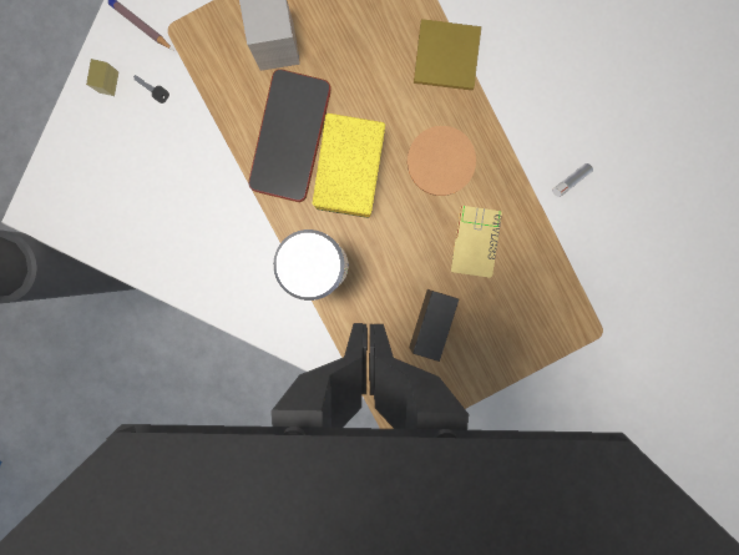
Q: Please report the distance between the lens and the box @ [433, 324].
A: 40 cm.
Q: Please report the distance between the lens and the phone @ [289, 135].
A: 41 cm.
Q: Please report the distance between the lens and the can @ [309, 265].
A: 30 cm.
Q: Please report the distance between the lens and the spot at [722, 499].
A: 45 cm.
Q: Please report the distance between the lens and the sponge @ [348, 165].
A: 39 cm.
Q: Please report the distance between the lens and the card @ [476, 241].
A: 43 cm.
